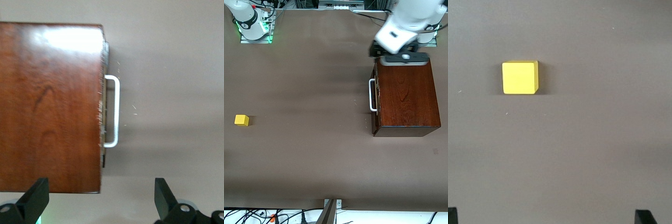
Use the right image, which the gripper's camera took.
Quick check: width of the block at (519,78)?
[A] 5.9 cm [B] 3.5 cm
A
